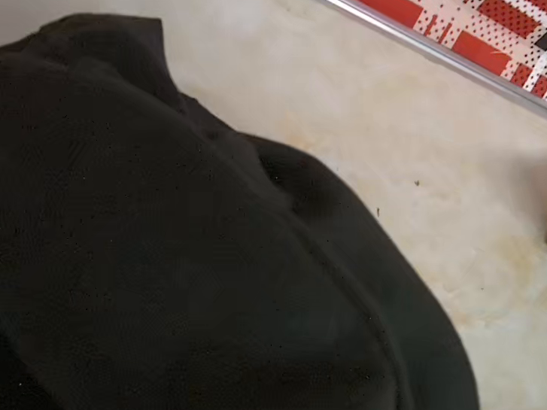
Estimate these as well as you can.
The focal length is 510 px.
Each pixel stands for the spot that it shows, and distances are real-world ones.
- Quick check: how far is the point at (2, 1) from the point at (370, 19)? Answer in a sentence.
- They're about 26 centimeters apart.
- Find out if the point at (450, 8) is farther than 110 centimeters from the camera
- no
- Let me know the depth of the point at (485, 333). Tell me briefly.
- Roughly 31 centimeters from the viewpoint.
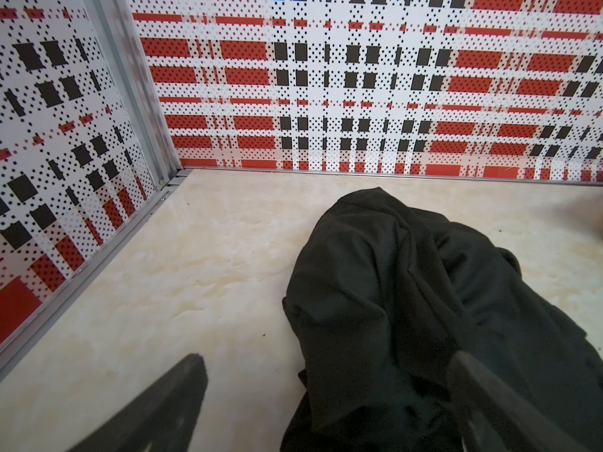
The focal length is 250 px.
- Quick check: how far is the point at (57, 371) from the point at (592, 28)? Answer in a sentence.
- They're about 72 centimeters apart.
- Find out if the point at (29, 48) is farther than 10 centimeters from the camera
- yes
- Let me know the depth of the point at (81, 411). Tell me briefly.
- Roughly 19 centimeters from the viewpoint.
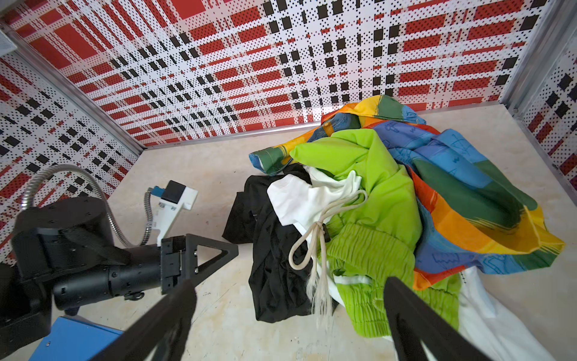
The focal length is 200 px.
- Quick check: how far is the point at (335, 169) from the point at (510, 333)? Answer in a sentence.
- They're about 26 centimeters apart.
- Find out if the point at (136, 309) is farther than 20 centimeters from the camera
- yes
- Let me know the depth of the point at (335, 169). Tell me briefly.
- Roughly 29 centimeters from the viewpoint.
